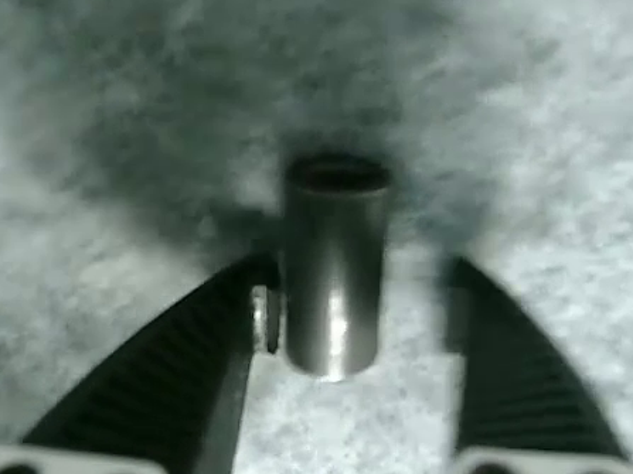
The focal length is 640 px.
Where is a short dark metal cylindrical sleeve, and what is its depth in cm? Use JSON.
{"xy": [334, 262], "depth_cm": 10.3}
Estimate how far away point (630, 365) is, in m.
0.128
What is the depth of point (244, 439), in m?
0.130
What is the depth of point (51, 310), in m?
0.117
